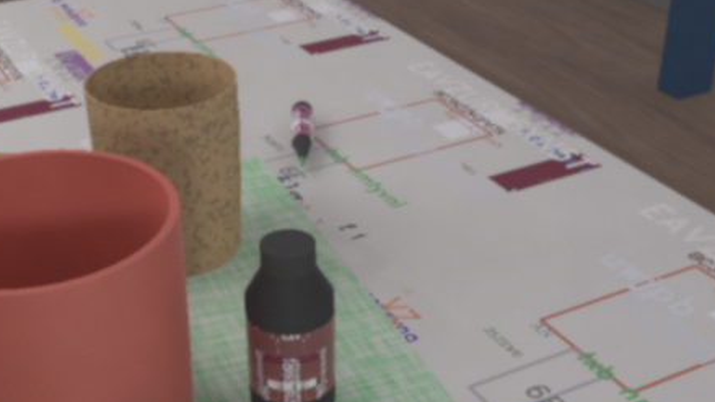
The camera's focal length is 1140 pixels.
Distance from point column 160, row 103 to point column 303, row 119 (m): 0.167 m
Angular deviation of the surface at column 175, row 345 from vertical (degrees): 1 degree
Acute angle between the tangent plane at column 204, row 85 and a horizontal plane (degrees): 90 degrees
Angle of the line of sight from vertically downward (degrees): 61 degrees
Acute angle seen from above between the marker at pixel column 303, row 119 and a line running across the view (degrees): 88 degrees
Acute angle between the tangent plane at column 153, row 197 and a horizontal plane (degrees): 90 degrees
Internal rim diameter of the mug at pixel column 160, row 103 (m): 0.095 m
